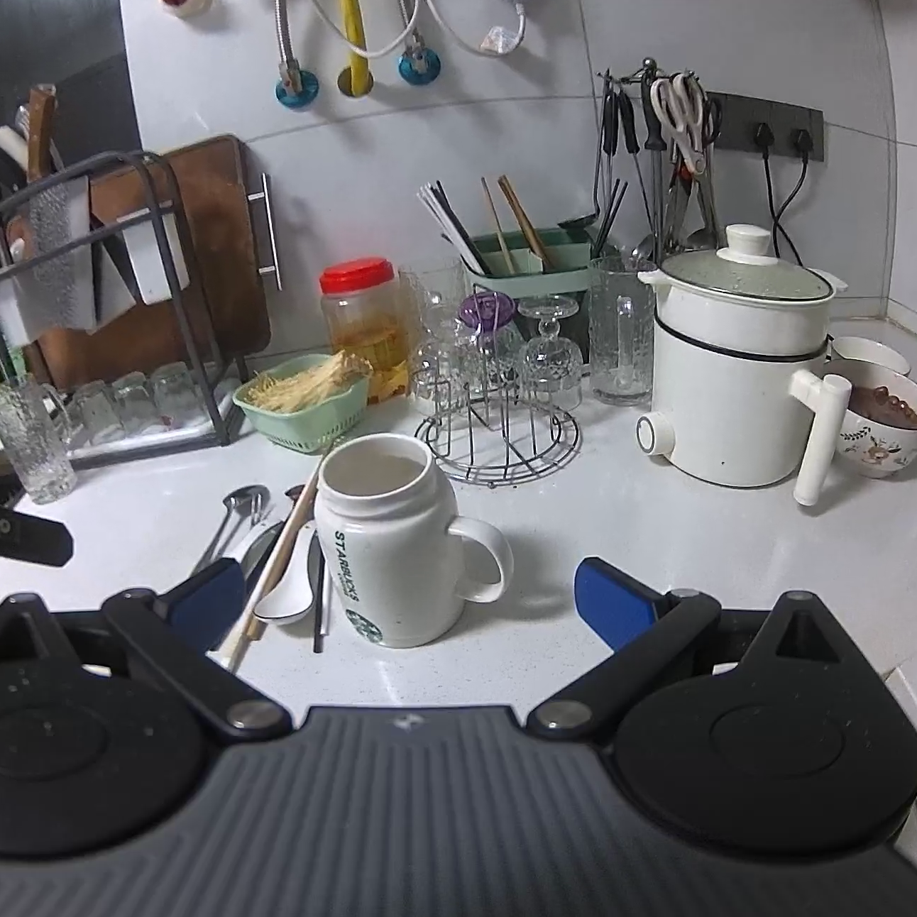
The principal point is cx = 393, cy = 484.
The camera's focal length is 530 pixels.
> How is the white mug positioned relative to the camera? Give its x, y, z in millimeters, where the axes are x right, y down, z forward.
(-8, 63, 290)
